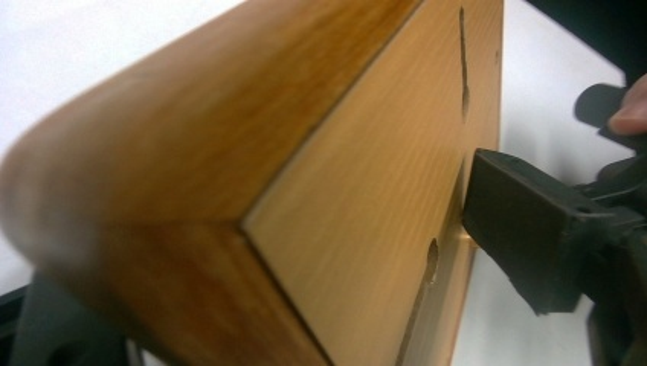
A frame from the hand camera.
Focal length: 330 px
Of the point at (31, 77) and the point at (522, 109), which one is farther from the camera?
the point at (522, 109)
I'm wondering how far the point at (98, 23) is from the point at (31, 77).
0.042 meters
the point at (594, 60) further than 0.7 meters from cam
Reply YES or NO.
NO
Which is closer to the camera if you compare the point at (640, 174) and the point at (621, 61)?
the point at (640, 174)
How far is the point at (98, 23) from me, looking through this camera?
0.152 meters
